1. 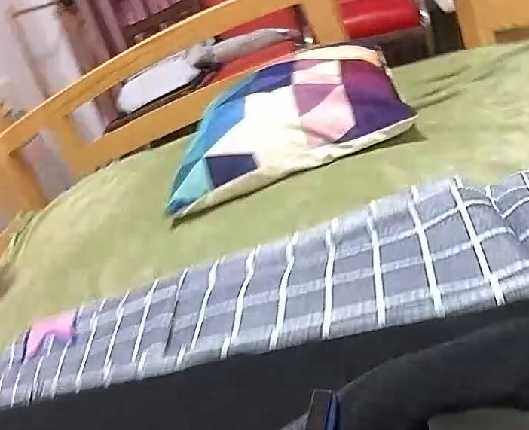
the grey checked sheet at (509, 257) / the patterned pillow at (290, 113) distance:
39.2 cm
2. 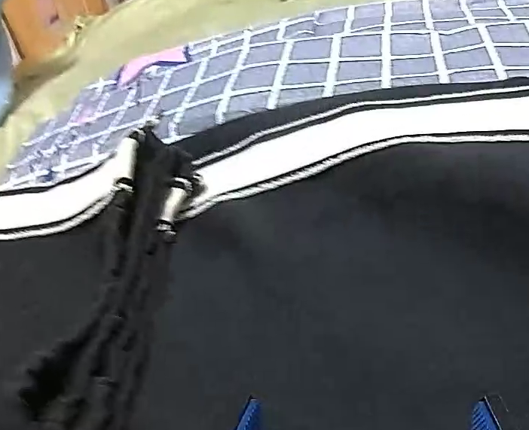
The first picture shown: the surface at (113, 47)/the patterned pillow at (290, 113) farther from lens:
The surface at (113, 47)
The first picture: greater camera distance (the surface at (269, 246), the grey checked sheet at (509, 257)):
The surface at (269, 246)
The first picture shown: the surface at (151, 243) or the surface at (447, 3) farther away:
The surface at (447, 3)
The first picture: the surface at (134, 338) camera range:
44.7 cm
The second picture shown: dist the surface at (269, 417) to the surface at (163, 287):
9.0 cm
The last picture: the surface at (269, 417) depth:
16.1 cm
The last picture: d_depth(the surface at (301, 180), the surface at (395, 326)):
8.5 cm
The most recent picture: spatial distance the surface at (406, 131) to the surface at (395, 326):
11.7 cm
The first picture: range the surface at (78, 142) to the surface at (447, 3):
130.5 cm
